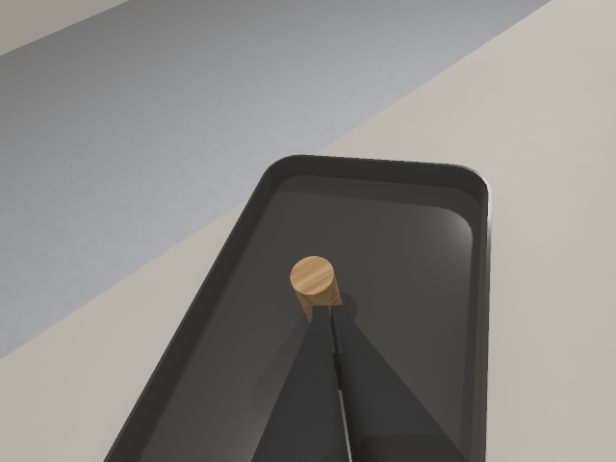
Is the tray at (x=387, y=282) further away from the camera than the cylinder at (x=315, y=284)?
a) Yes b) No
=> a
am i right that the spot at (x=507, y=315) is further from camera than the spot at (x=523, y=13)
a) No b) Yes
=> a
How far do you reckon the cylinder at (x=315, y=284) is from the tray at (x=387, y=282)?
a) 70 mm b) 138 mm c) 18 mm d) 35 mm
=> a
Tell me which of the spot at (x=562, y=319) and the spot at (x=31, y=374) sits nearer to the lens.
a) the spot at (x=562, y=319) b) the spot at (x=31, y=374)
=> a
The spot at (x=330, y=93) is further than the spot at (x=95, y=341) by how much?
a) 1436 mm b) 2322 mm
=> a
